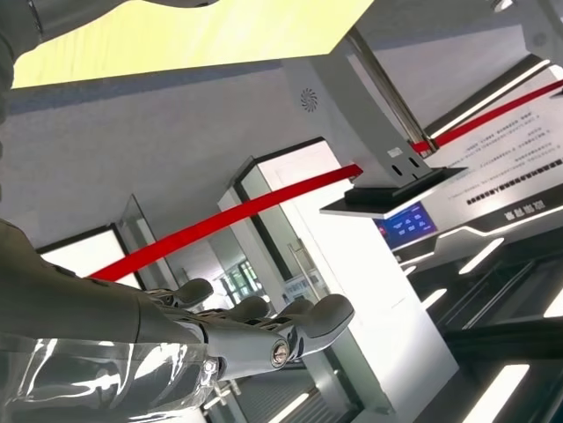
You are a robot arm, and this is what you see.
Q1. Farther one, pixel (x=452, y=42) or pixel (x=71, y=111)?
A1. Pixel (x=452, y=42)

Q2. In this image, which is closer: pixel (x=518, y=221) or pixel (x=169, y=149)?
A2. Pixel (x=169, y=149)

Q3. Is pixel (x=56, y=204) in front of pixel (x=308, y=271), as seen from the camera? (yes/no)
A3. Yes

Q4. Next, the distance between pixel (x=71, y=111) and pixel (x=524, y=123). No need to be exact. Say it as you would aloud.
A4. Six hundred thirty centimetres

